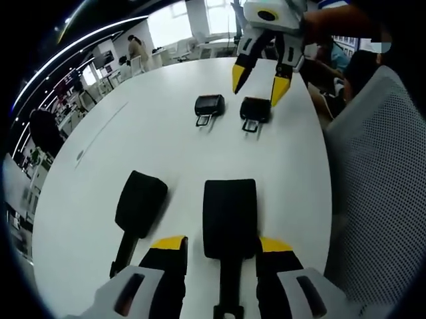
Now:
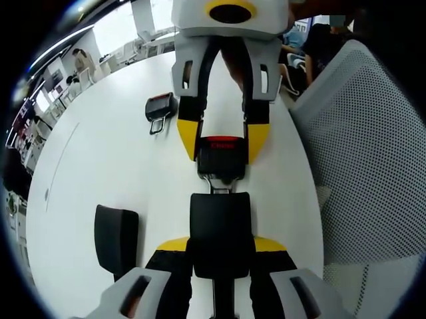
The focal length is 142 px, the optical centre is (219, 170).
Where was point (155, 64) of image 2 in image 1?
[207, 66]
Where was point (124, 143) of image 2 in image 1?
[169, 128]
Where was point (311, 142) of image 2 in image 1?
[338, 161]
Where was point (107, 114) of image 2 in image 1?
[157, 102]
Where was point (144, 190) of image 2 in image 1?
[179, 169]
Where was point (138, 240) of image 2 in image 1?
[160, 210]
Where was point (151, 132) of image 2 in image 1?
[196, 124]
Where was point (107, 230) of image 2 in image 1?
[136, 191]
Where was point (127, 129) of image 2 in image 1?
[174, 117]
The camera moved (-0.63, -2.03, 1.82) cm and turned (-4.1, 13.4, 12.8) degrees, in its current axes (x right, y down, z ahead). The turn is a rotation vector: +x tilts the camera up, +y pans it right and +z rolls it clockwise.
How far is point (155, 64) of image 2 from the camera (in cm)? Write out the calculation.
Match in image 1: (207, 66)
Lens distortion: too large to triangulate
Depth: about 37.0 cm
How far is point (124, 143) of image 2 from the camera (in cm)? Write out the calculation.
Match in image 1: (169, 128)
Lens distortion: too large to triangulate
Depth: about 18.6 cm
